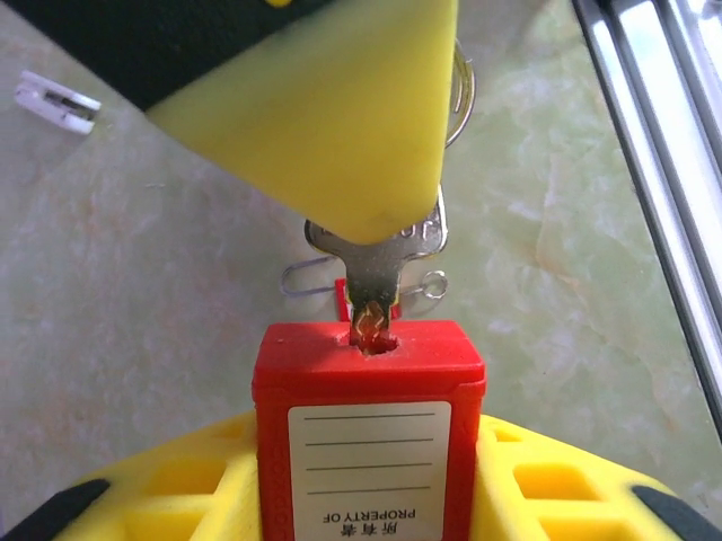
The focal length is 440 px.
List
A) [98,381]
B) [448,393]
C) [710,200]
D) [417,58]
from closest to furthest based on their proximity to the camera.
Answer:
[417,58]
[448,393]
[710,200]
[98,381]

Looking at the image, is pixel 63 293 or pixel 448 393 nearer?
pixel 448 393

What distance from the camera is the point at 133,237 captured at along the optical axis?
45.5 cm

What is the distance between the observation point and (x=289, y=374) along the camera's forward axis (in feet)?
0.230

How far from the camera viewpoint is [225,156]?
4.8 cm

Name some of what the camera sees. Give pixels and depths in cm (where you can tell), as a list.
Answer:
- red padlock (369, 428): 7.1 cm
- key ring (460, 90)

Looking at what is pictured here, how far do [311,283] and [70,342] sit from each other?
300mm

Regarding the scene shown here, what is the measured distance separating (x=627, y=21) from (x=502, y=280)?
0.657 ft

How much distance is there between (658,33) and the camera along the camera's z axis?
0.989 feet

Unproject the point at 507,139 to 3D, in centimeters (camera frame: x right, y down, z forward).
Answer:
(11.0, -9.8, 33.2)

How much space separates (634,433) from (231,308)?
0.333m

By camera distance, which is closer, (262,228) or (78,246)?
(262,228)

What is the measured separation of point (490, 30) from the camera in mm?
339

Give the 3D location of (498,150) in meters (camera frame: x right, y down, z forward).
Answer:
(0.103, -0.090, 0.334)

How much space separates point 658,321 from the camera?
0.963ft

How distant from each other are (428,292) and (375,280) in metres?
0.275

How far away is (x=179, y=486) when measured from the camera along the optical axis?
0.069 metres

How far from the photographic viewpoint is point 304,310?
1.259 feet
